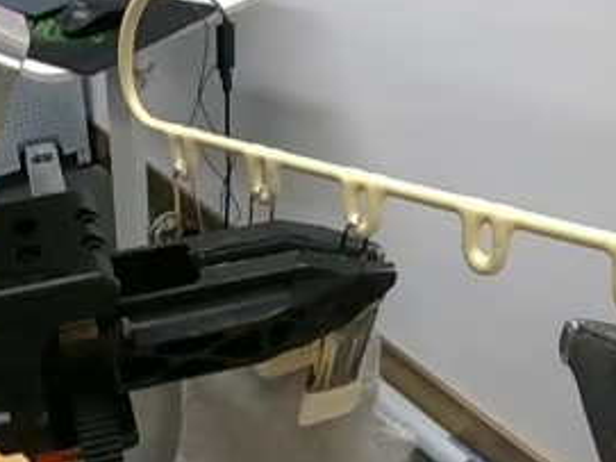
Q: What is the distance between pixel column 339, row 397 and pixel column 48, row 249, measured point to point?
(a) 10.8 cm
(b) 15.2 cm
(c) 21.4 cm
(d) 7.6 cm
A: a
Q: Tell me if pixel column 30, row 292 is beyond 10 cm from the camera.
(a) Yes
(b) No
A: a
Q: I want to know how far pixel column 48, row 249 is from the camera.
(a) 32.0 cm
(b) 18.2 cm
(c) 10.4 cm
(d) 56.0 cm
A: b
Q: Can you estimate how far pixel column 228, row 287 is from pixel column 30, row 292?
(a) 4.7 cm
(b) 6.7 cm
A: a
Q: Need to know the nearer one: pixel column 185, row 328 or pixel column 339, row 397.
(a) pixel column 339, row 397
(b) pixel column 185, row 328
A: b
